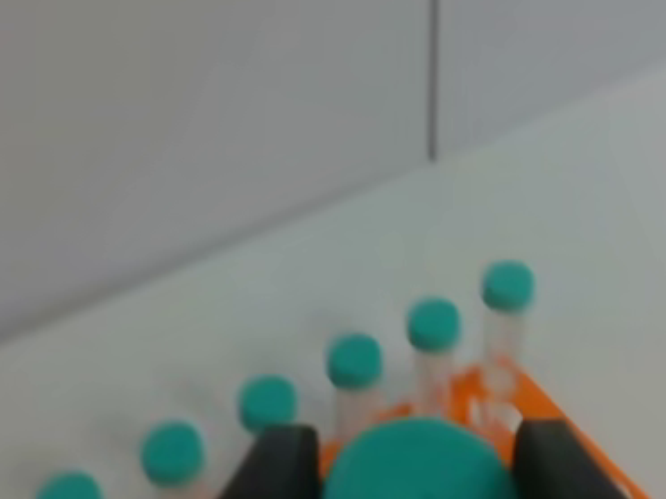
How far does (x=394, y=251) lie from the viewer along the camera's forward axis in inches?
26.31

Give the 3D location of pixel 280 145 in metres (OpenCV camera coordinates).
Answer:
(-0.030, -0.060, 0.627)

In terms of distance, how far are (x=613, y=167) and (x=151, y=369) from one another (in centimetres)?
33.8

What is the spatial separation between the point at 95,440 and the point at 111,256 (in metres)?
0.10

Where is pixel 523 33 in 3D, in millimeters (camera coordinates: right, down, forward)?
(121, -138, 684)

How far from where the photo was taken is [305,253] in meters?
0.67

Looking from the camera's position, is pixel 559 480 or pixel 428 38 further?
pixel 428 38

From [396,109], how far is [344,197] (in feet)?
0.22

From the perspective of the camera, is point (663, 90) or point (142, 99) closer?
point (142, 99)

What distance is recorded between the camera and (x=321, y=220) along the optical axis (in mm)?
696

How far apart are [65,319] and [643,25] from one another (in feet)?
1.42

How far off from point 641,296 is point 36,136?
1.121ft

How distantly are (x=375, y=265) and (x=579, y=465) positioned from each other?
21.73 inches

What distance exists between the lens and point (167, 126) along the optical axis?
57.6cm

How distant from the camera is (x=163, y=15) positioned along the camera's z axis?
534 mm

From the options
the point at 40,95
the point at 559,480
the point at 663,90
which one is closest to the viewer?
the point at 559,480

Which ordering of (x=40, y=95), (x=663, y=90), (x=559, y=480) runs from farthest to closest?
(x=663, y=90), (x=40, y=95), (x=559, y=480)

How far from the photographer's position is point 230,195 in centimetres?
62.7

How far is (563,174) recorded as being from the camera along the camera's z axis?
2.369 feet

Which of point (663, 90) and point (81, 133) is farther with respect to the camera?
point (663, 90)

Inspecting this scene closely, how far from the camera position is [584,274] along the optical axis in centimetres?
63.9

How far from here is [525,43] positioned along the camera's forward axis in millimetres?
690

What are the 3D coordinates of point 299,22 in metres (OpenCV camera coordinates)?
(-0.018, -0.122, 0.583)
